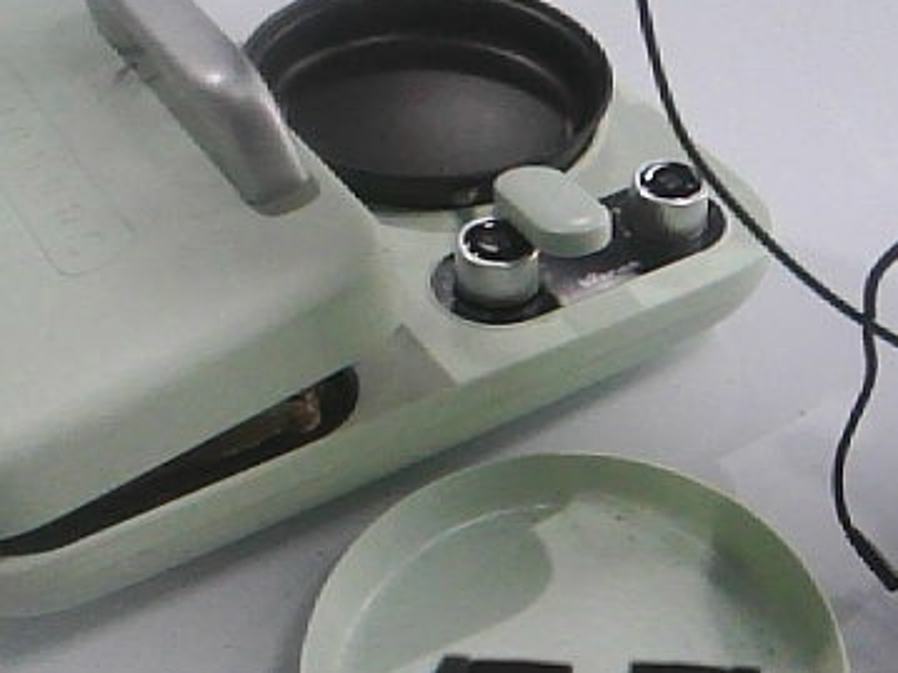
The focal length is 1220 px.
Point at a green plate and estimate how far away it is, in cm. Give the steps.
Pixel: (591, 564)
Endpoints: (311, 620), (834, 620)
Apparent size = 834 − 311 = 523 px
Physical size ≈ 18.4 cm
Depth = focal length × physical size ÷ apparent size = 1220 × 18.4 ÷ 523 = 42.9 cm
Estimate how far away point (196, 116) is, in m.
0.410
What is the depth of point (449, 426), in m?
0.461
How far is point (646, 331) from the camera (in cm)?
49.6
